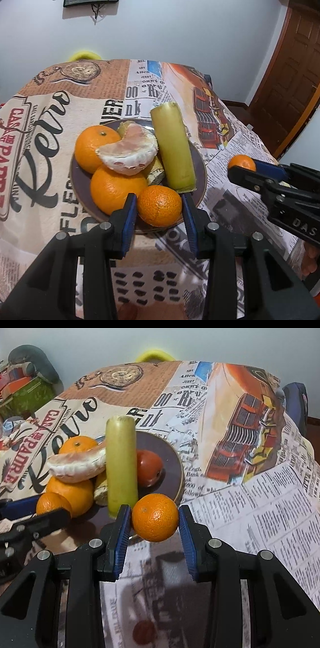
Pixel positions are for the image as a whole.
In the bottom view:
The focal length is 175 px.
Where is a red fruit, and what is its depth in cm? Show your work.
Pixel: (148, 465)
Endpoints: (149, 450), (150, 486)
Size in the image = sqrt((150 - 149)^2 + (486 - 450)^2) = 36 px
Actual size: about 4.4 cm
Distance = focal length * actual size / size in the image = 175 * 4.4 / 36 = 21.4 cm
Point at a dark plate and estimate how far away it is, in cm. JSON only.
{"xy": [172, 462], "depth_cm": 23.4}
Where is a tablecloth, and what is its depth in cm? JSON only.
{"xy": [257, 451], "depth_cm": 23.5}
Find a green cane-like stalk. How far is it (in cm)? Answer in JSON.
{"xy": [120, 462], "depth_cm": 17.4}
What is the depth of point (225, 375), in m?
0.380
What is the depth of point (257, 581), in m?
0.053
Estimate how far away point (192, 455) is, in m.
0.252
